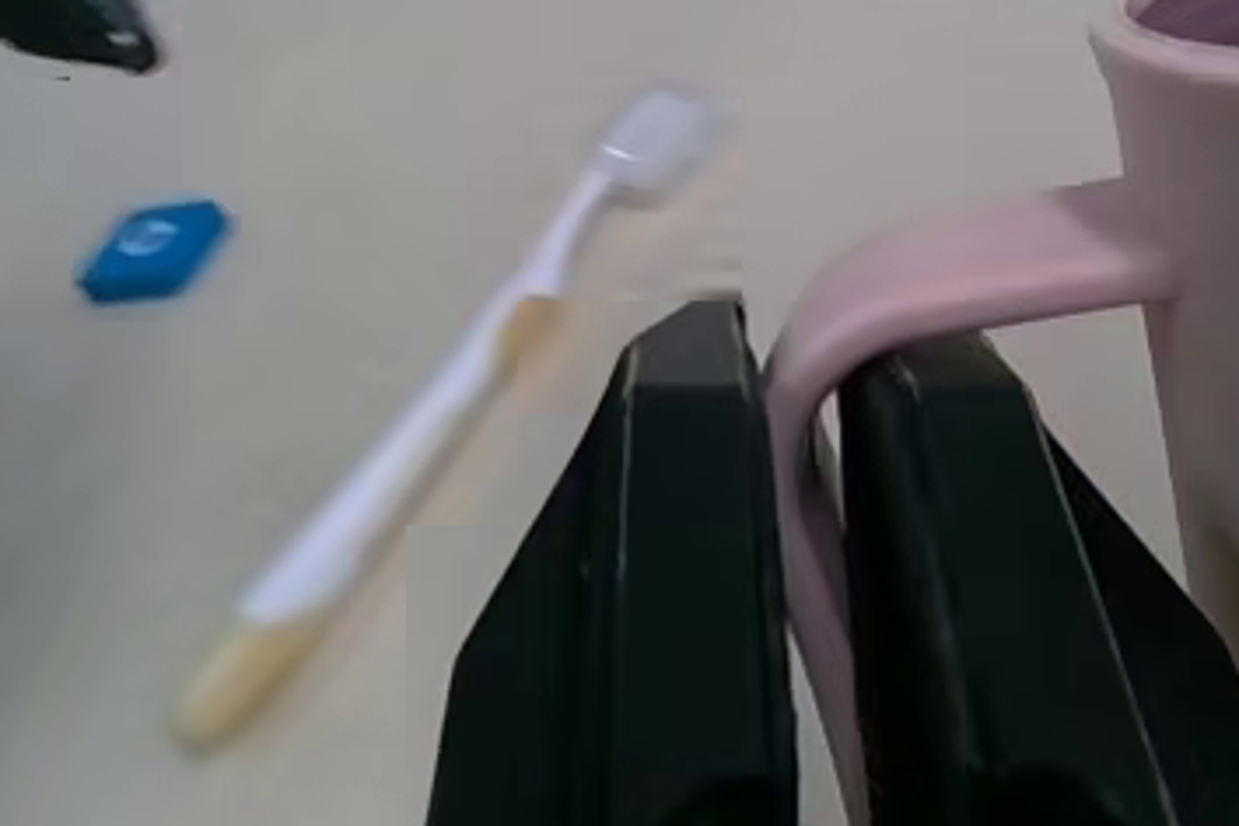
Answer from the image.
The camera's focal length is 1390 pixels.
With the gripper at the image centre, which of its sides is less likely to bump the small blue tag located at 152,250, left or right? Right
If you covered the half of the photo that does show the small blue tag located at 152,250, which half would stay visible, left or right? Right
